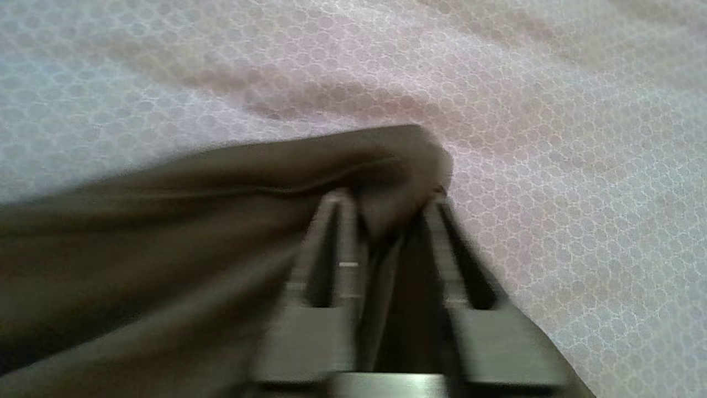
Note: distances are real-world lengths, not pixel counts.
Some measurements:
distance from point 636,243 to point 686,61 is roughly 14 centimeters
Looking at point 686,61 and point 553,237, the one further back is point 686,61.
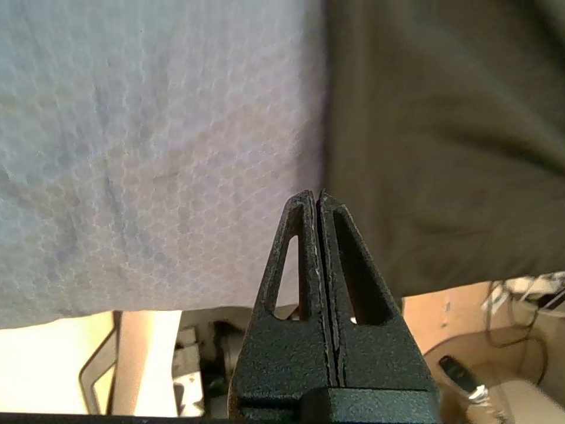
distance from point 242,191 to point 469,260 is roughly 14 centimeters
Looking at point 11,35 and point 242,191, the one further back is point 242,191.
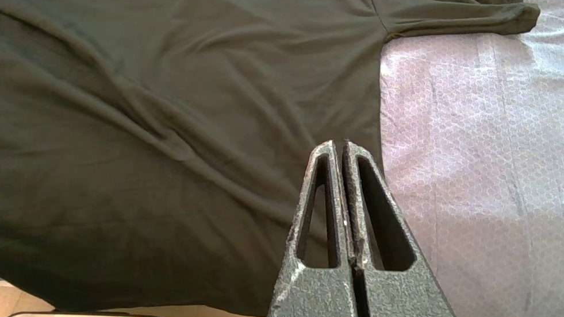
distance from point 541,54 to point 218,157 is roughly 39 centimeters
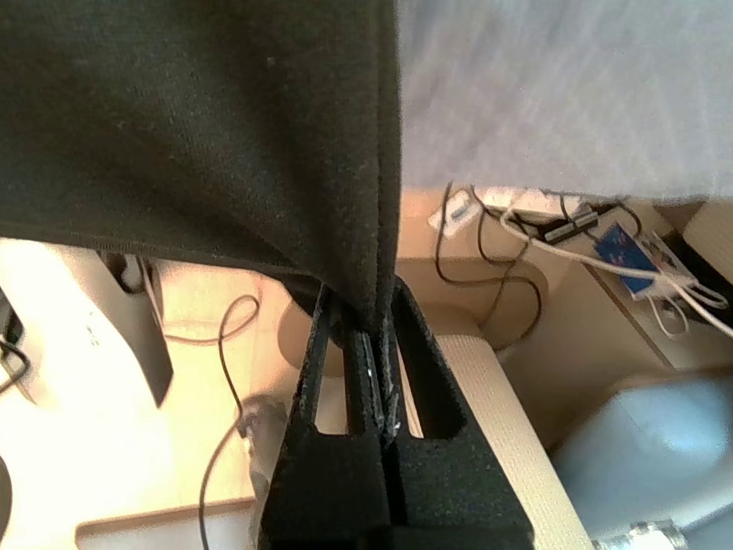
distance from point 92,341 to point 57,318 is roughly 5 centimeters
